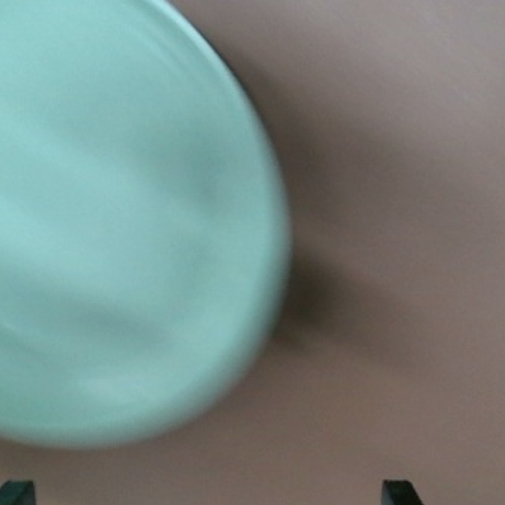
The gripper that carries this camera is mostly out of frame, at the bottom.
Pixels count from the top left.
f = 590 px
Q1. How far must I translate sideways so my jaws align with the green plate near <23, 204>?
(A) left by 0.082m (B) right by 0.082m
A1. A

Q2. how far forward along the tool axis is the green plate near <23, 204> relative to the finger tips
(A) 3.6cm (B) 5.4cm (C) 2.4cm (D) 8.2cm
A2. D

